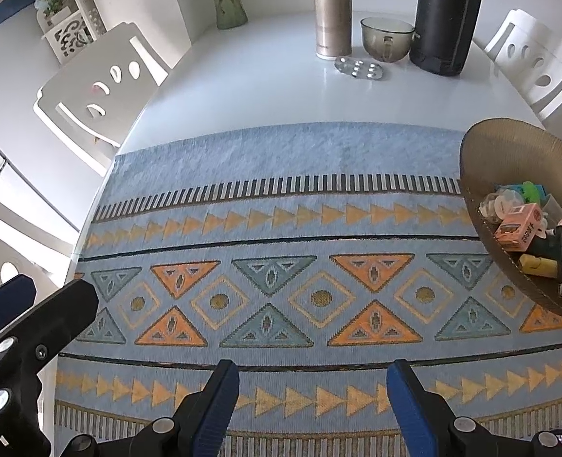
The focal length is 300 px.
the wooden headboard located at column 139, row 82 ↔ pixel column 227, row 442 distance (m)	Not in frame.
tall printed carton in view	No.
